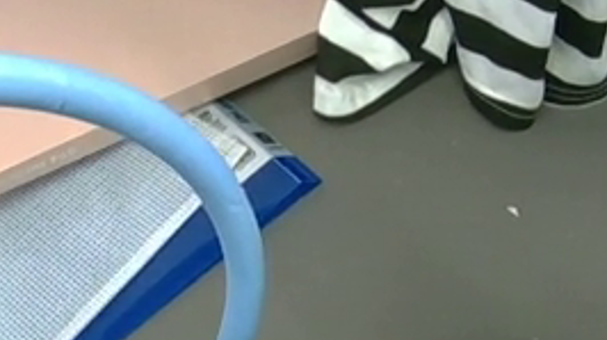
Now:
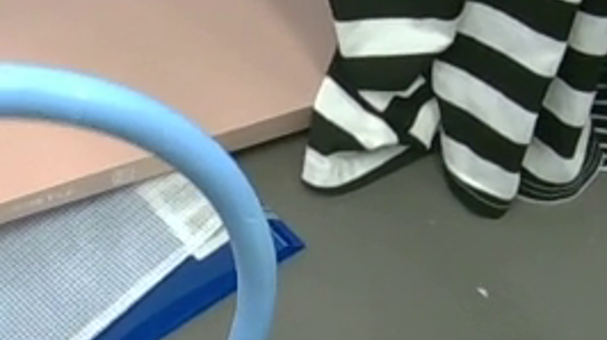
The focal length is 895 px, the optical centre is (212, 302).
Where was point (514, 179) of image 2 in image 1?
[538, 86]
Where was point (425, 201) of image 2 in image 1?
[446, 120]
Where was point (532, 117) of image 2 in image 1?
[551, 17]
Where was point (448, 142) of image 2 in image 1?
[464, 53]
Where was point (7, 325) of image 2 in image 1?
[24, 294]
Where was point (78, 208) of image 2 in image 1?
[85, 166]
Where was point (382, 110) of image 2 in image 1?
[390, 27]
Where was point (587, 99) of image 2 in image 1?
out of view
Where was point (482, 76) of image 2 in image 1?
out of view
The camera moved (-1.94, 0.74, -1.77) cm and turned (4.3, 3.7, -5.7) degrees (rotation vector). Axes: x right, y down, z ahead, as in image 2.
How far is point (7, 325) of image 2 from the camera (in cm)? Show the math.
Same point in image 1: (24, 294)
Lens distortion: small
Corrected for the turn = (24, 294) rotated by (-4.3, -3.7, 5.7) degrees = (-39, 340)
Shift in x = -39 − 7 = -46 px
Pixels from centre = -39 − 212 = -251 px
Depth = (focal length × move right − pixels from centre × move ahead) ÷ shift = (895 × (-1.94) − (-251) × (-1.77)) ÷ (-46) = (-1736.3 − 444.27) ÷ (-46) = -2180.57 ÷ (-46) = 47.4 cm
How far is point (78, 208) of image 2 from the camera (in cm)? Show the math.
Same point in image 1: (85, 166)
Lens distortion: small
Corrected for the turn = (85, 166) rotated by (-4.3, -3.7, 5.7) degrees = (38, 218)
Shift in x = 38 − 78 = -40 px
Pixels from centre = 38 − 212 = -174 px
Depth = (focal length × move right − pixels from centre × move ahead) ÷ shift = (895 × (-1.94) − (-174) × (-1.77)) ÷ (-40) = (-1736.3 − 307.98) ÷ (-40) = -2044.28 ÷ (-40) = 51.1 cm
